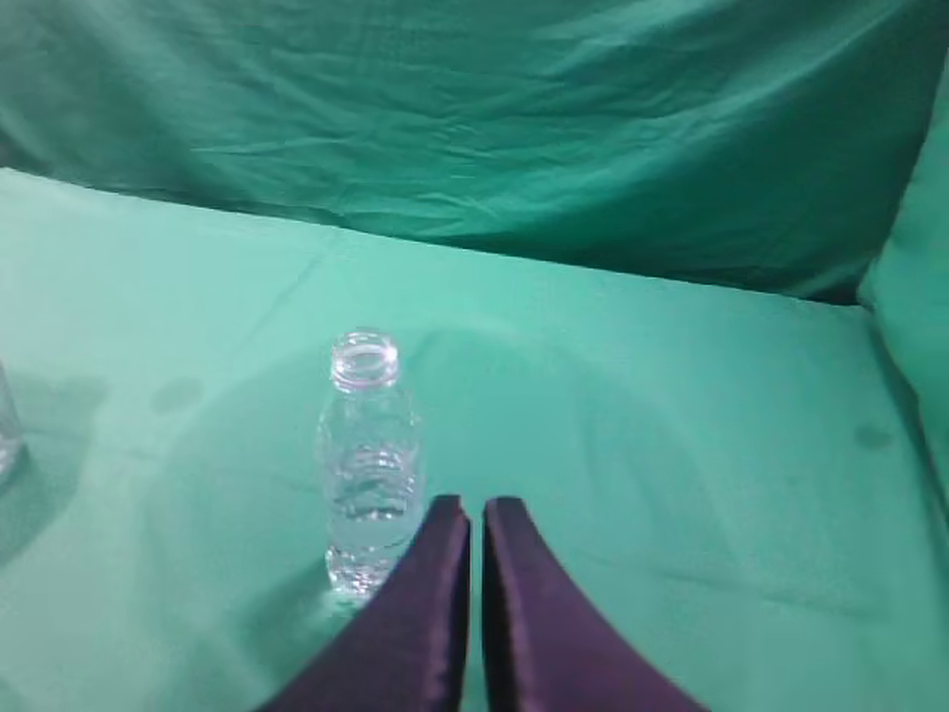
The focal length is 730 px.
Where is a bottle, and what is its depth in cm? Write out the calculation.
Position in the image: (374, 481)
Opposite edges: (323, 467), (418, 459)
Size in the image = sqrt((418 - 323)^2 + (467 - 459)^2) = 95 px
True size ≈ 4.9 cm
Distance from the camera = focal length * true size / size in the image = 730 * 4.9 / 95 = 37.7 cm
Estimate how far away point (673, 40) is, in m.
0.62
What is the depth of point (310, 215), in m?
0.82
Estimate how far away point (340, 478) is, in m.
0.38
